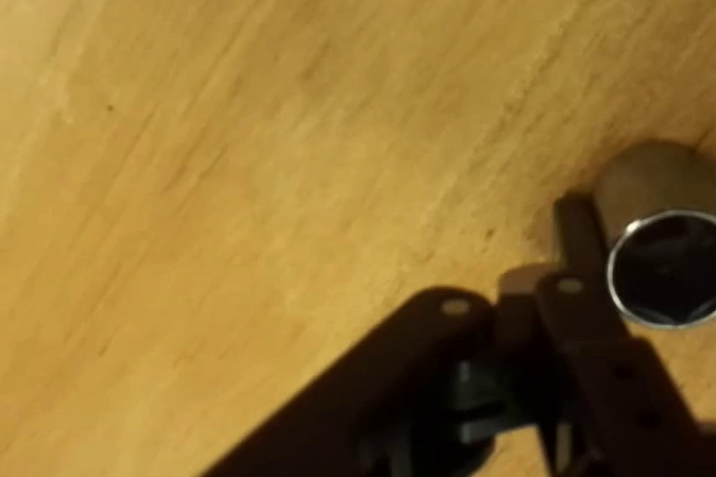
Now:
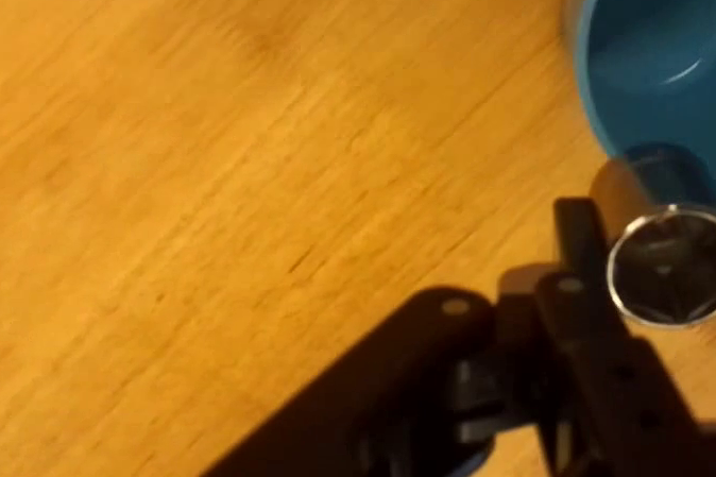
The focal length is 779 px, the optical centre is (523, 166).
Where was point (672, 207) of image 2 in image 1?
moved
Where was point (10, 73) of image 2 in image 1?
out of view
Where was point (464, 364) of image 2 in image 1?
on the gripper
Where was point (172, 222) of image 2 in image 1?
[491, 116]
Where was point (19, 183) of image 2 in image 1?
[270, 89]
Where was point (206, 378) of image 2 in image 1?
hidden
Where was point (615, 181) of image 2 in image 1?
moved
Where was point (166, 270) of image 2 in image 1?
[490, 190]
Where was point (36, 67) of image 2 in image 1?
out of view
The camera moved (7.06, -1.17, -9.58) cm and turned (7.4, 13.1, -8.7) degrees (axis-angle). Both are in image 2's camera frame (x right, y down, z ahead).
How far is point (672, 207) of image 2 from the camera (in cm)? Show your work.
Same point in image 1: it moved, so can't triangulate
Depth by eye ≈ 14.1 cm
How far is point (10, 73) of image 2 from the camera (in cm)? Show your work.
Same point in image 1: out of view, so can't triangulate
Depth by eye ≈ 23.5 cm
